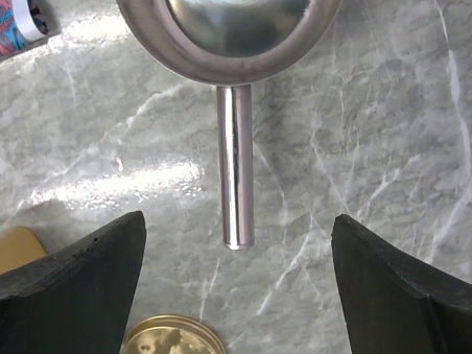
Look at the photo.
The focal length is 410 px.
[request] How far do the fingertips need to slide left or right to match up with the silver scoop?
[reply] Left by 0.9 cm.
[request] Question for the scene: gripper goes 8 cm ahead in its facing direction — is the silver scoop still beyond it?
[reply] Yes.
